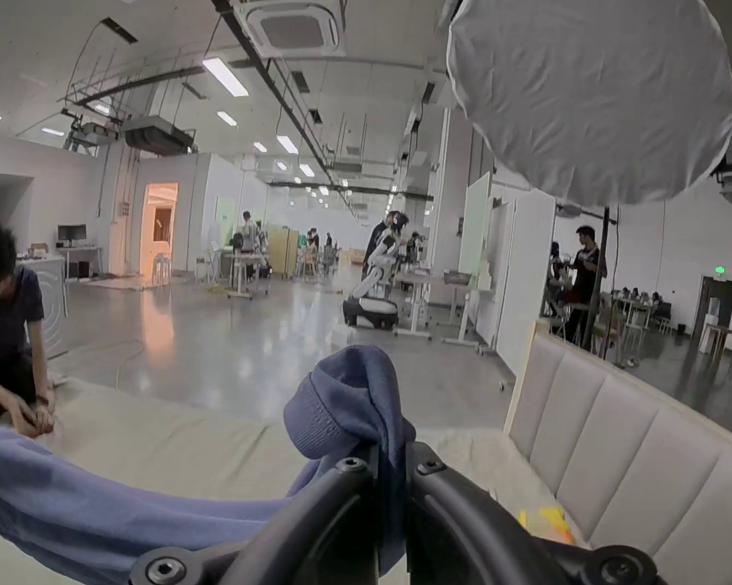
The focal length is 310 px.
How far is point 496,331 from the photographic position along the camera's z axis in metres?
3.205

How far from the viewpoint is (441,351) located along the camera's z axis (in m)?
3.284

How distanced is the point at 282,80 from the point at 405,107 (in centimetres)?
261.3

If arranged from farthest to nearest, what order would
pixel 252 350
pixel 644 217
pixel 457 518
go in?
pixel 644 217 > pixel 252 350 > pixel 457 518

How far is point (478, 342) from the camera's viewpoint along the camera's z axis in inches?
141.82

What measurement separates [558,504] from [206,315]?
4300mm

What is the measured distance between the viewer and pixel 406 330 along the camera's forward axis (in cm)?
382.7

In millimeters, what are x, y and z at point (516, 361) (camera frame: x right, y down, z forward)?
(1350, 610, 2516)

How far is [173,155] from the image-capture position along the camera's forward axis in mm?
5858

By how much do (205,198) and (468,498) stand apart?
727.4cm

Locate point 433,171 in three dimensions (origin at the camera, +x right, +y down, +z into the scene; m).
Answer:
(1.467, -2.732, 6.512)

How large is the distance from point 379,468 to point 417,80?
669.8 cm

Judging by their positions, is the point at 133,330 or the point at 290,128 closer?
the point at 133,330

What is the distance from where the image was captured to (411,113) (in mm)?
5963

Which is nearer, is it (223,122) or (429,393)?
(429,393)

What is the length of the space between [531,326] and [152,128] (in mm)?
7038

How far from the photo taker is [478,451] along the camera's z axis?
76.5 cm

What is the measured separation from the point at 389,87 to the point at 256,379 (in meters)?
6.055

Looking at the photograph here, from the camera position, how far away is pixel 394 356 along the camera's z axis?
298.0 cm

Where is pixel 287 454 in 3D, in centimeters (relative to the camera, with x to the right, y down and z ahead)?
(-21.3, 41.6, 72.3)

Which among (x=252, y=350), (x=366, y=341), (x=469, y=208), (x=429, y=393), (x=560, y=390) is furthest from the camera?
(x=469, y=208)

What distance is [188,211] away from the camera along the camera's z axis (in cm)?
607.0
